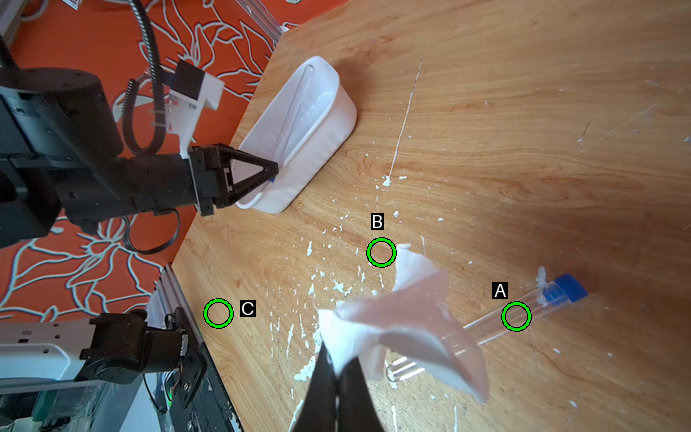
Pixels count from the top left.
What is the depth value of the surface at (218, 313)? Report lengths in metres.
0.440 m

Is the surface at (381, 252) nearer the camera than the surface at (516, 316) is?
no

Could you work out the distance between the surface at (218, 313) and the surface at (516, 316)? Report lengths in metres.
0.447 m

